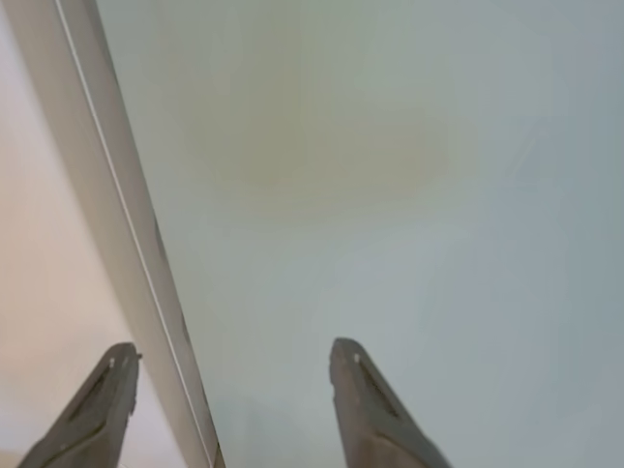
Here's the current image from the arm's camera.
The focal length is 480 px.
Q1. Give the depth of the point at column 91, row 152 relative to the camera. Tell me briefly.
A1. Depth: 239 mm.

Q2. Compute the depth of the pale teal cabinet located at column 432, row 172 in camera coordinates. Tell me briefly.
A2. I'd estimate 256 mm.

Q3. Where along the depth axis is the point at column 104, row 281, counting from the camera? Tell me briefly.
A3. Roughly 278 mm.

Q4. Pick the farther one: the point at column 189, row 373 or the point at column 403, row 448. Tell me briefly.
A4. That's the point at column 189, row 373.

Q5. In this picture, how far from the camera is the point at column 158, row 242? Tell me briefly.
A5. About 284 mm.

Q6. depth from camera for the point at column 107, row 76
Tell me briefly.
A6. I'd estimate 223 mm.

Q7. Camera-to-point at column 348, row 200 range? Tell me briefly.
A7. About 262 mm from the camera.

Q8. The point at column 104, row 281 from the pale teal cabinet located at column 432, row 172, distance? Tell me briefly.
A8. It's about 200 mm.

